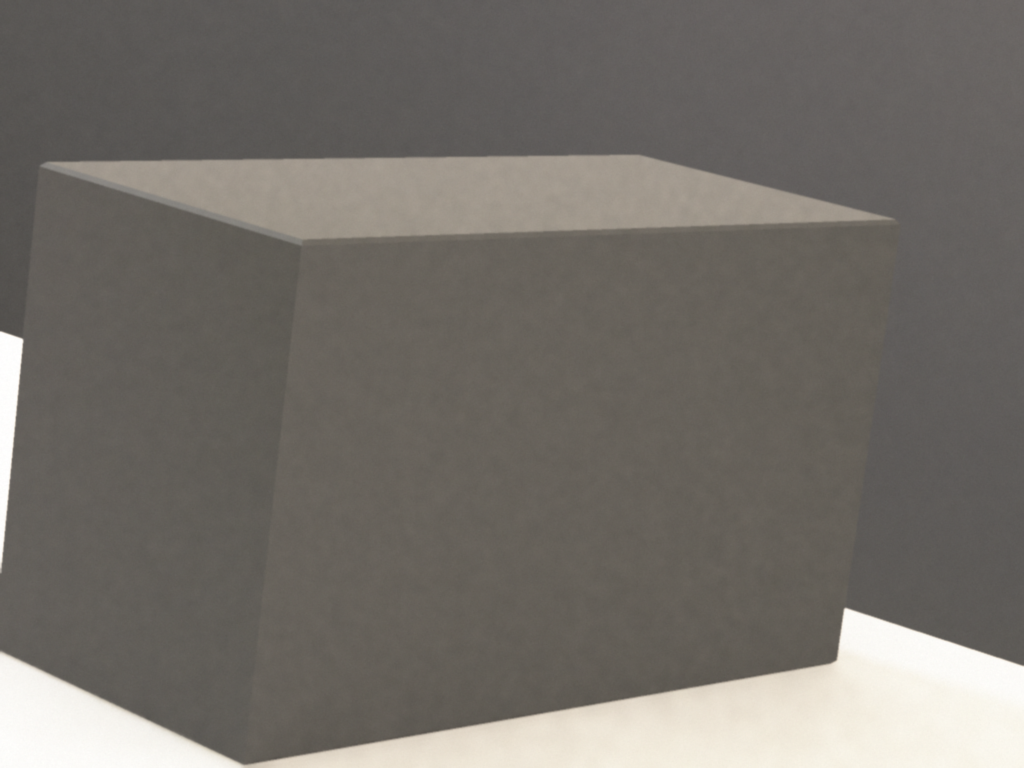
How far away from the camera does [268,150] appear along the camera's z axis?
102.2 cm

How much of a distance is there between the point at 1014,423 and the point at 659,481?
0.902ft

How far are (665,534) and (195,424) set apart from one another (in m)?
0.096

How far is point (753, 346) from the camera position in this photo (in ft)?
1.998

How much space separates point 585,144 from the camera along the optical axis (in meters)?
0.941

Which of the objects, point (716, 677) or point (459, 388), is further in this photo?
point (716, 677)

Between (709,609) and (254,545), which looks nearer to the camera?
(254,545)

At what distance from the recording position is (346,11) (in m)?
0.997

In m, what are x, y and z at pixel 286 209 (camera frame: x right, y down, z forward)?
(-0.036, -0.028, 0.556)

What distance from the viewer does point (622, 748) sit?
1.901 ft

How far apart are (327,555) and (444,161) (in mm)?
110

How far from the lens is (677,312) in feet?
1.945

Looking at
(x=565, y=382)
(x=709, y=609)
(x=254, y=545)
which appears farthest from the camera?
(x=709, y=609)

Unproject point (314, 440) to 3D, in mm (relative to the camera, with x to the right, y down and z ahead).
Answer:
(-31, 9, 540)

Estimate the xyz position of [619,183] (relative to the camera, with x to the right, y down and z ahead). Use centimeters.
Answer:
(2.0, -3.6, 63.2)

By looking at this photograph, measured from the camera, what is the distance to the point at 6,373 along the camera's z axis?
807 mm

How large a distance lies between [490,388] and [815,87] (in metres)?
0.343

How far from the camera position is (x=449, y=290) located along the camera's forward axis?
55.3 centimetres

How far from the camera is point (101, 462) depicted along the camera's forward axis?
1.858 ft

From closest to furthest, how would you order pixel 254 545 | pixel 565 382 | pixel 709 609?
pixel 254 545 → pixel 565 382 → pixel 709 609

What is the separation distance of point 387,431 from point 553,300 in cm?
3.9

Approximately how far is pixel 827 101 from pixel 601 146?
7.6 centimetres
